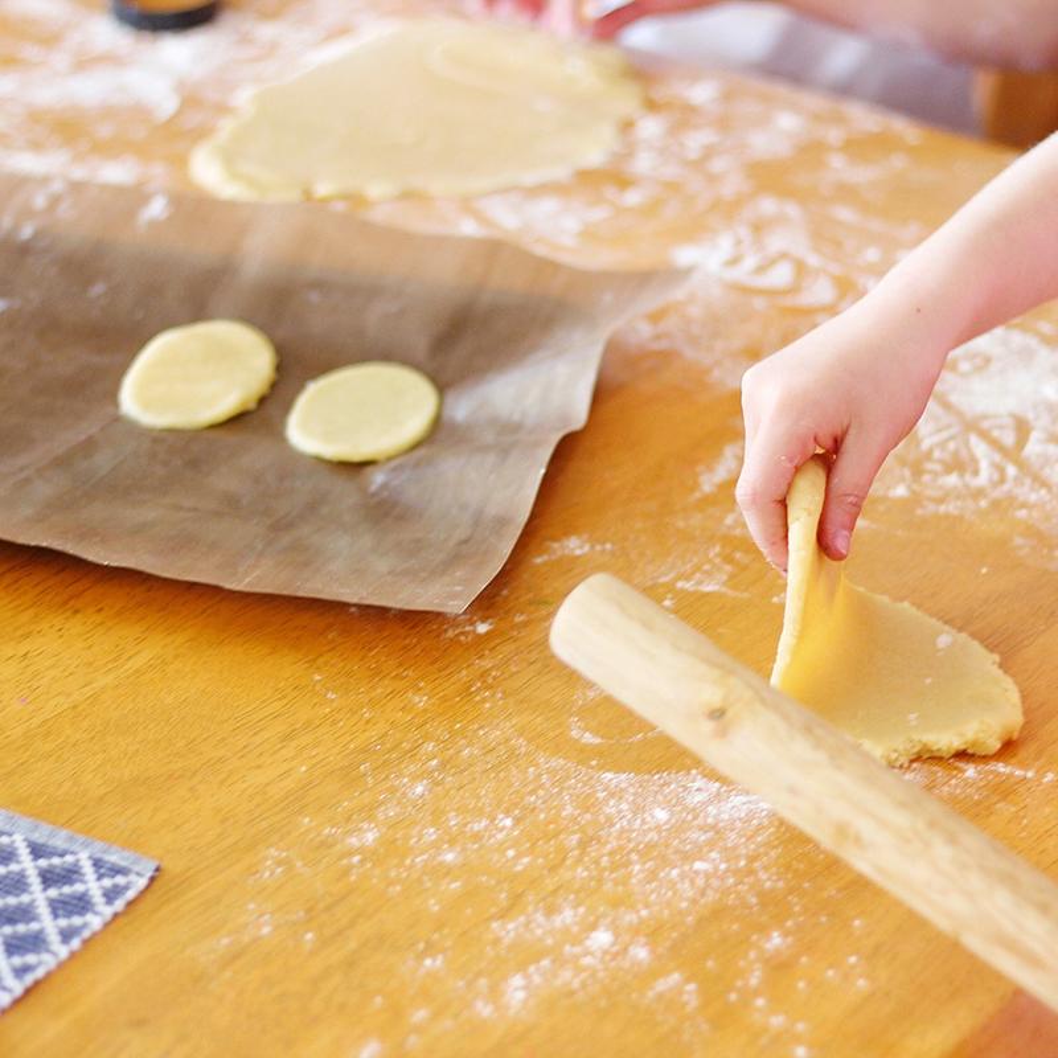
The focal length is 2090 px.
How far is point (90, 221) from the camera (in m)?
0.925
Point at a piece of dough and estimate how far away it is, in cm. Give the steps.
Location: (425, 115)
Endpoints: (191, 159), (639, 87)
Apparent size = sqrt((639 - 191)^2 + (159 - 87)^2) = 454 px
Real size: about 23.0 cm
Distance = focal length * real size / apparent size = 2090 * 23.0 / 454 = 105.9 cm
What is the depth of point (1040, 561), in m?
0.723
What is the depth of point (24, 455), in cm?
79.8
